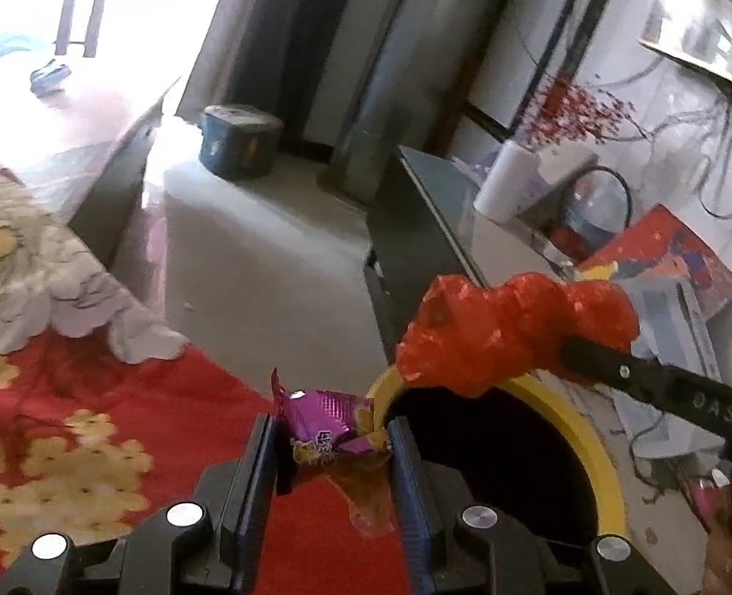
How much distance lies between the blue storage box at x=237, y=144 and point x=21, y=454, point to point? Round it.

1.68 meters.

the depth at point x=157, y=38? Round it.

2.05 meters.

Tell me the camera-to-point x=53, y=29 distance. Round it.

1.62 meters.

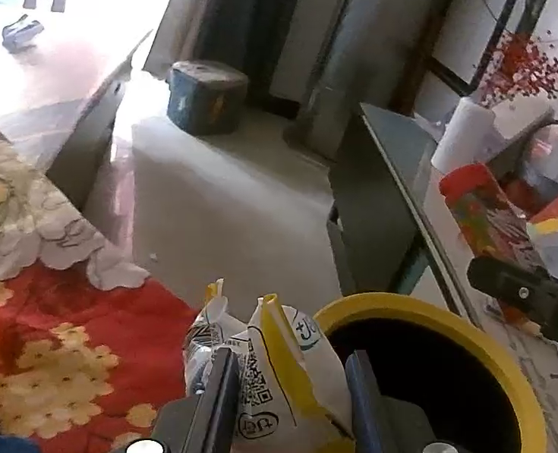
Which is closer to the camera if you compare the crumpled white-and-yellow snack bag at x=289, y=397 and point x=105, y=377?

The crumpled white-and-yellow snack bag at x=289, y=397.

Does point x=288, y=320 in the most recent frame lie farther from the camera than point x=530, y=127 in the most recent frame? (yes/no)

No.

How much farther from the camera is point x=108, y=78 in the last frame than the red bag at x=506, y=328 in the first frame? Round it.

0.86 meters.

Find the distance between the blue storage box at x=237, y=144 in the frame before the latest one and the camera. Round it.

1.65 meters.

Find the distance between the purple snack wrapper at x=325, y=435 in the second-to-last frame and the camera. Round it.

0.11 meters.

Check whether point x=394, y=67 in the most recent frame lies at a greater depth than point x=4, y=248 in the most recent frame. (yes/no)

Yes.

